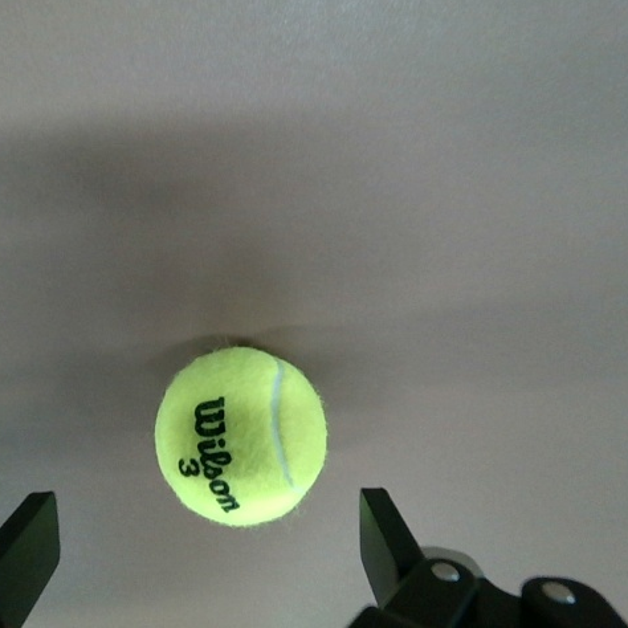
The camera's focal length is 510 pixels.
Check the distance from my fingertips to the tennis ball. 0.9 inches
